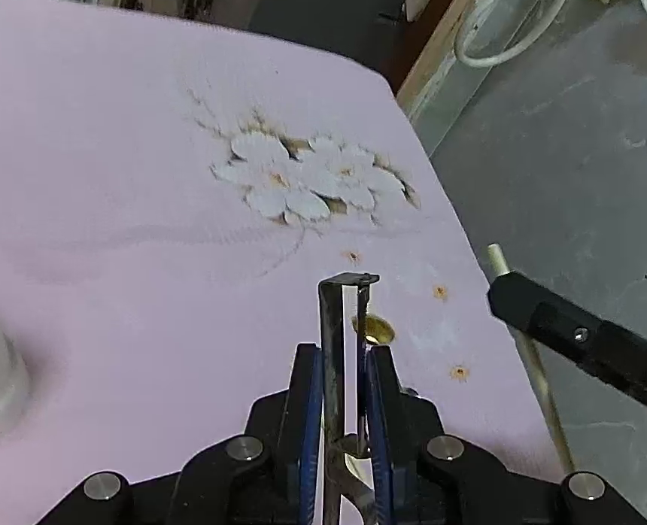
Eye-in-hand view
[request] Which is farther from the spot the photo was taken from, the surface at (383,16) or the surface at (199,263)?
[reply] The surface at (383,16).
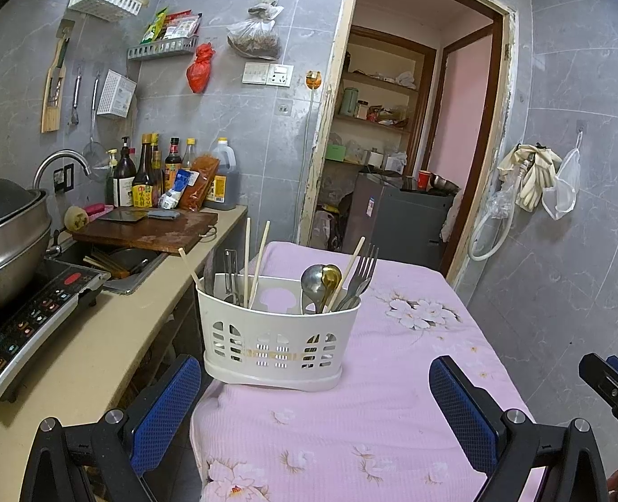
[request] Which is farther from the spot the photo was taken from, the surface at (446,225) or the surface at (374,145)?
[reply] The surface at (374,145).
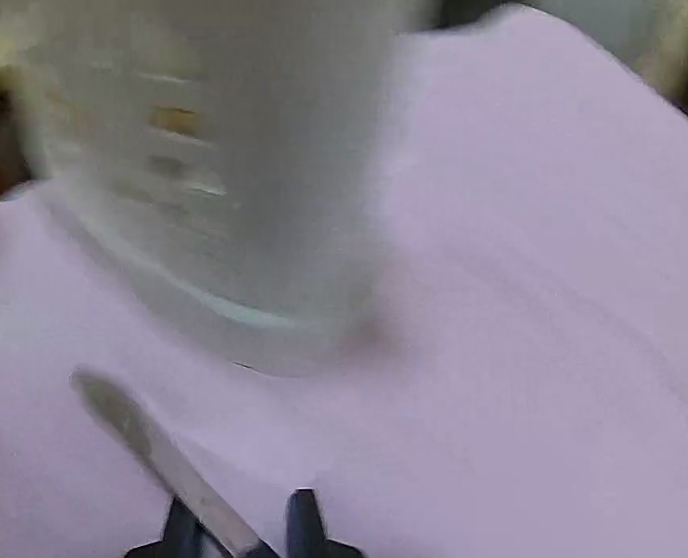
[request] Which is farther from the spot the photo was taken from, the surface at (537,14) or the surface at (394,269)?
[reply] The surface at (537,14).
